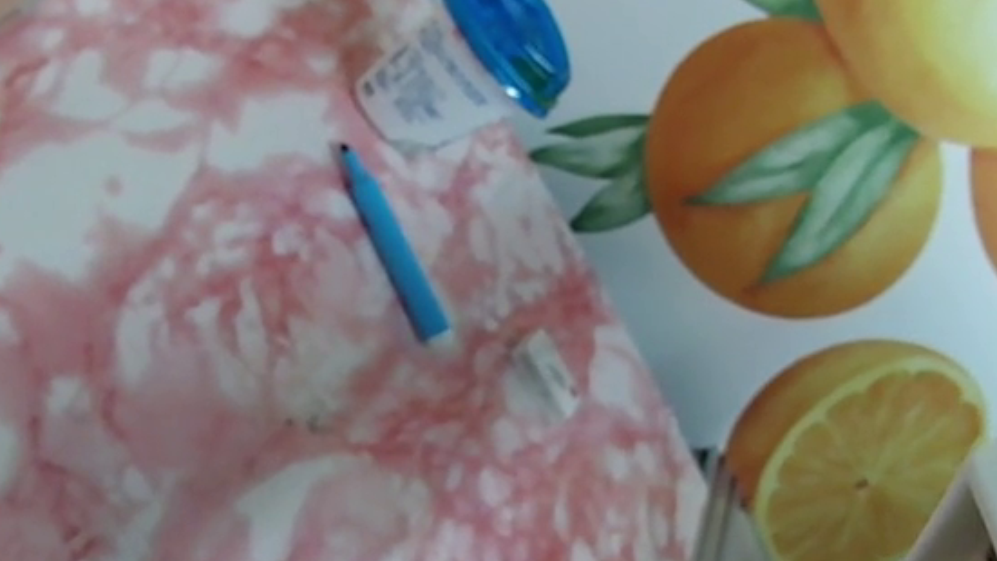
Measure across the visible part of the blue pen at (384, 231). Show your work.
True span: about 11.7 cm
Endpoints: (341, 145), (437, 336)
Span in the image = sqrt((437 - 341)^2 + (336 - 145)^2) = 214 px
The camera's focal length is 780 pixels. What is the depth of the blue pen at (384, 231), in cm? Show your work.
Distance from the camera = focal length * true span / span in the image = 780 * 11.7 / 214 = 42.6 cm
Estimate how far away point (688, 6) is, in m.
0.55
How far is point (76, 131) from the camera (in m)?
0.28
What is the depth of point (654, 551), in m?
0.55
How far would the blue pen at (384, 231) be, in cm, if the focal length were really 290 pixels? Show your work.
Distance from the camera = focal length * true span / span in the image = 290 * 11.7 / 214 = 15.9 cm
